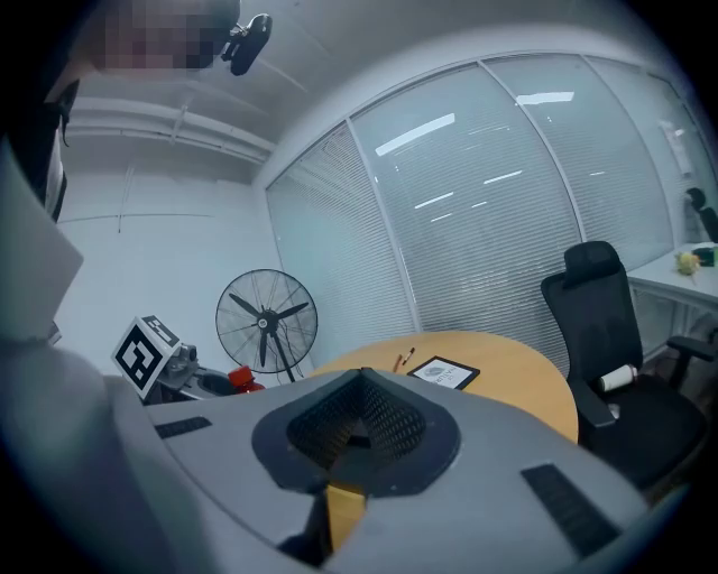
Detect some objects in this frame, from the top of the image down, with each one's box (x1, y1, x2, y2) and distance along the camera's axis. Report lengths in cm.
- black fan: [215, 269, 317, 382]; 107.6 cm
- black framed picture: [407, 357, 480, 390]; 51.2 cm

